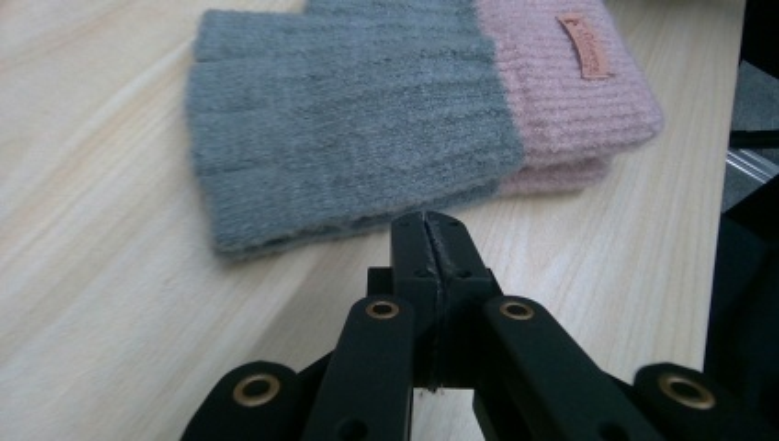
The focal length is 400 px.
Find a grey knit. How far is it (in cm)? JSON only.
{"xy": [349, 129], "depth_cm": 13.4}
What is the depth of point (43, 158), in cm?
12.6
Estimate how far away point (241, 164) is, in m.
0.130
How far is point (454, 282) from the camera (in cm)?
7.7
